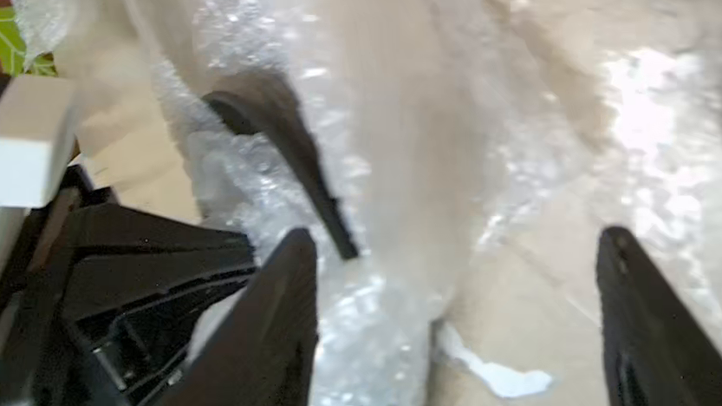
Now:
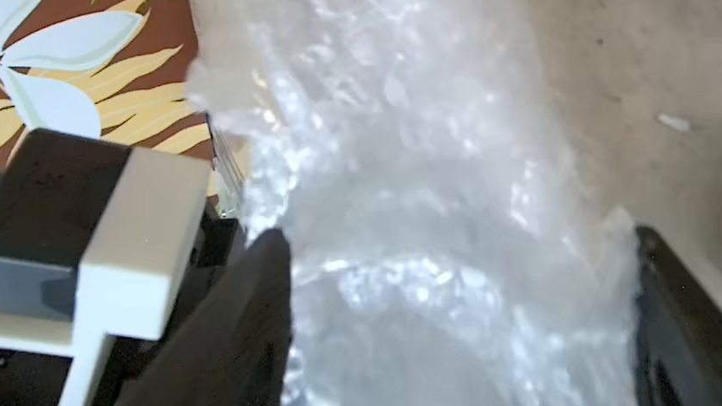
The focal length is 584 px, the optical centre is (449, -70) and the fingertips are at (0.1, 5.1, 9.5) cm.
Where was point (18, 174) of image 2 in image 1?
out of view
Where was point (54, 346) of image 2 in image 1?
out of view
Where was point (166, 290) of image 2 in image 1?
[49, 157]
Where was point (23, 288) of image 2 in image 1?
out of view
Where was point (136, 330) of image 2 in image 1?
[23, 201]
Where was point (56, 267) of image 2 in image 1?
out of view
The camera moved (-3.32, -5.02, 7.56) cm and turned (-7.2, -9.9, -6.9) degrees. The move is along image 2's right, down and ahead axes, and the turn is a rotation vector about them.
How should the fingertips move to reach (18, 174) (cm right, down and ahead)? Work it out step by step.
Match in image 1: out of view, so can't triangulate
Depth by eye ≈ 14.1 cm
Right of the camera ≈ -10.4 cm
Down from the camera ≈ 5.5 cm
From the fingertips = (right, down, depth) - fingertips = (-10.4, 5.5, 14.1) - (0.1, 5.1, 9.5) = (-10.5, 0.4, 4.6) cm
Between the fingers? no
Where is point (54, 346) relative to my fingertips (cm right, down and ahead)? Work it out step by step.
Match in image 1: out of view, so can't triangulate
Depth by eye ≈ 14.4 cm
Right of the camera ≈ -9.8 cm
Down from the camera ≈ 9.6 cm
From the fingertips = (right, down, depth) - fingertips = (-9.8, 9.6, 14.4) - (0.1, 5.1, 9.5) = (-9.9, 4.5, 4.9) cm
Between the fingers? no
